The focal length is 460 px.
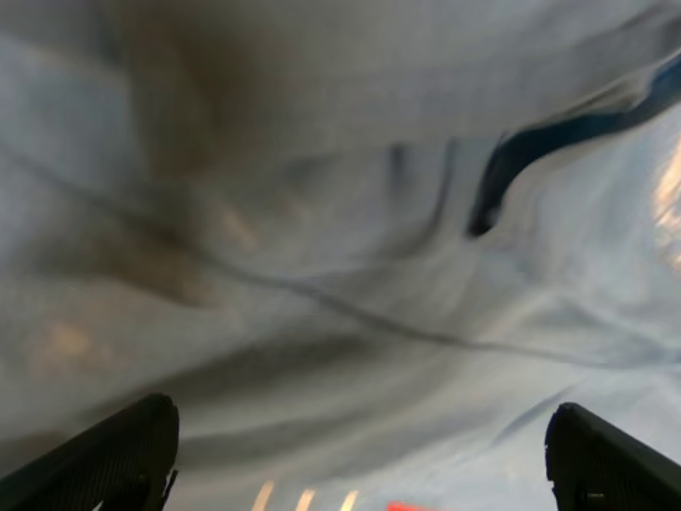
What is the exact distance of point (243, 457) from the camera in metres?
0.143

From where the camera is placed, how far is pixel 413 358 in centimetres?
14.1

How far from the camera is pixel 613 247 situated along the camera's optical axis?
0.456 feet

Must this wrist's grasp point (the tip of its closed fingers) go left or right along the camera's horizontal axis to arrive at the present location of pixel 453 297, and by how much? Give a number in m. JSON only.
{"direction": "right", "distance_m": 0.029}

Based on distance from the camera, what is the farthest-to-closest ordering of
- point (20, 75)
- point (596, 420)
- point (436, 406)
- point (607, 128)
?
point (436, 406), point (607, 128), point (20, 75), point (596, 420)

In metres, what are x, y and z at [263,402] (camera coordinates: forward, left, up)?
(0.138, 0.023, -0.044)

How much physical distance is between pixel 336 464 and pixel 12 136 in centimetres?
12.7

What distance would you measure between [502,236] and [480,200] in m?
0.013

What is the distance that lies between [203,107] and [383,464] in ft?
0.398

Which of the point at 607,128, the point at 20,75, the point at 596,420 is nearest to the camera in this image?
the point at 596,420

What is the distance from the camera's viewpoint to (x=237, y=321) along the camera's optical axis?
0.130m

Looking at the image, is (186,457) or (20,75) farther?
(186,457)

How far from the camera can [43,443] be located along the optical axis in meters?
0.133

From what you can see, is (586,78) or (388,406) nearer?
(586,78)

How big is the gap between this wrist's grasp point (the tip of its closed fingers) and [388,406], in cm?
5.3

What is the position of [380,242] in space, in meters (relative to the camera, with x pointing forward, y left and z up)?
(0.128, -0.011, 0.004)

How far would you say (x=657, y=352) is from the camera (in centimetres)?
15.4

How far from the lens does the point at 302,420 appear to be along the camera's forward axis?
0.466 feet

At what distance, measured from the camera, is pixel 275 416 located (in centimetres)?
14.1

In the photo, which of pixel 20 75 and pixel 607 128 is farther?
pixel 607 128

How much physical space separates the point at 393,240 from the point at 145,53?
2.98 inches

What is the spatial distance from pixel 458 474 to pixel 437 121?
0.118m

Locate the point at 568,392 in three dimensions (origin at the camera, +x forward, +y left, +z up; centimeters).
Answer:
(15.4, -7.8, -4.7)

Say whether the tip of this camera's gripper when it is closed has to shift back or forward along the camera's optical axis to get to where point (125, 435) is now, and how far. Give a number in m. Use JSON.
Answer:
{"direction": "back", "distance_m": 0.017}

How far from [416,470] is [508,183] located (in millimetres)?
99

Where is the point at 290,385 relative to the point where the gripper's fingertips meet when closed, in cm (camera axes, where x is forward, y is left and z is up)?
(4.3, 1.9, -0.5)

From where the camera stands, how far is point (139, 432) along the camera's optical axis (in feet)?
0.270
